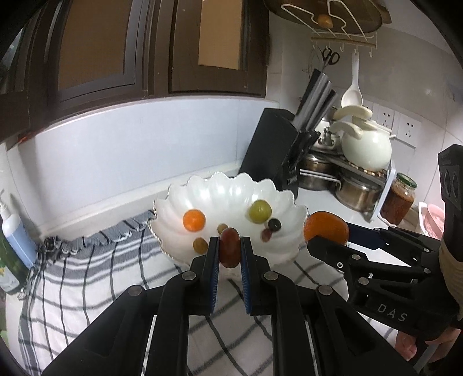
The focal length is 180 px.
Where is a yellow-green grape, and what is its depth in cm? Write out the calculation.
Position in the image: (259, 212)
Endpoints: (251, 220), (268, 203)
Size in the image = √((268 − 251)² + (220 − 203)²) = 24 px
True size ≈ 4.9 cm
Depth = focal length × true size ÷ size in the image = 180 × 4.9 ÷ 24 = 36.8 cm
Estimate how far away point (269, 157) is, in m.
0.399
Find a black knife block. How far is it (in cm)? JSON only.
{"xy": [275, 149], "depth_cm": 37.7}
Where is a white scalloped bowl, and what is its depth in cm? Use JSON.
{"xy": [224, 199], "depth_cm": 41.6}
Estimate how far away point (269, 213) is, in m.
0.356
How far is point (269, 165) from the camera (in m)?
0.408
